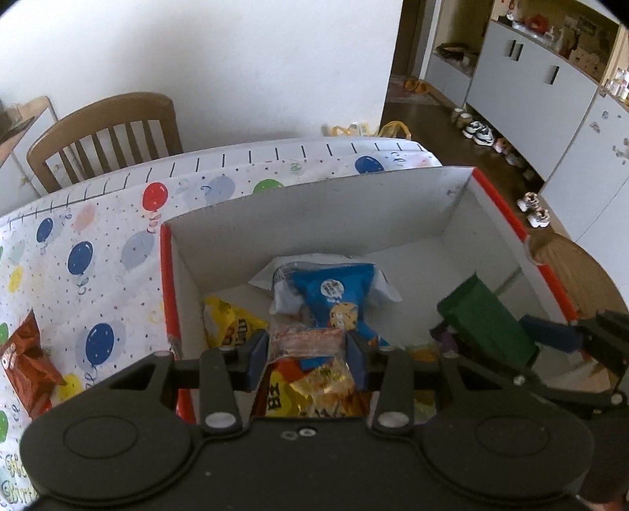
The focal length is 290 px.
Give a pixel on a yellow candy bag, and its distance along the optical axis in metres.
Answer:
(232,322), 0.214 metres

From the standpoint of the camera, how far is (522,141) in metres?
1.399

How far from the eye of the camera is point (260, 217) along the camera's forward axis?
209mm

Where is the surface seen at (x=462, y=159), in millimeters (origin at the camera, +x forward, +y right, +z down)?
(1613, 983, -699)

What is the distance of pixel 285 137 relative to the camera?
3.482ft

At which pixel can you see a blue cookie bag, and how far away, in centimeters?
(334, 298), 21.5 centimeters

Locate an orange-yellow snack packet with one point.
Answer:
(323, 386)

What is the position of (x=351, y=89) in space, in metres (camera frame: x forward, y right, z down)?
(0.933, 0.155, -0.662)

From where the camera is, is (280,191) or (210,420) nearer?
(210,420)

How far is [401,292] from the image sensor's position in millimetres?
273

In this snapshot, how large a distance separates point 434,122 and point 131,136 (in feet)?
6.715

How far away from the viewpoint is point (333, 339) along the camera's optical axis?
139 mm

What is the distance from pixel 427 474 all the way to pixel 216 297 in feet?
0.781

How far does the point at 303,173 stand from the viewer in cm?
35.6

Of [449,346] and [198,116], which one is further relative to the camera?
[198,116]

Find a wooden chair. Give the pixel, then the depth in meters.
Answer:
[105, 114], 0.479 meters

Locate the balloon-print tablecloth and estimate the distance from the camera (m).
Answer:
[98,244], 0.290 m

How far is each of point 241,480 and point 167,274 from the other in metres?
0.145

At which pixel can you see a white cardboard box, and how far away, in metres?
[314, 204], 0.217 metres

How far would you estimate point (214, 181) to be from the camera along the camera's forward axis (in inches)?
13.58

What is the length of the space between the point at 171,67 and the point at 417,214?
91.1 centimetres

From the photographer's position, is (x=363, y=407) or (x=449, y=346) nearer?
(x=363, y=407)

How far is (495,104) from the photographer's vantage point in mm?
1505
